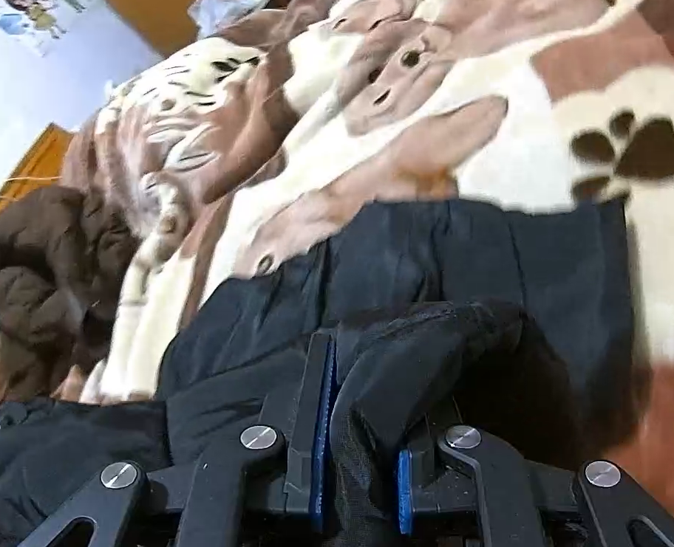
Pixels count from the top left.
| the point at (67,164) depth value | 46.2 in |
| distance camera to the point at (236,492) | 2.6 in |
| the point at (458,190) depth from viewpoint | 17.4 in |
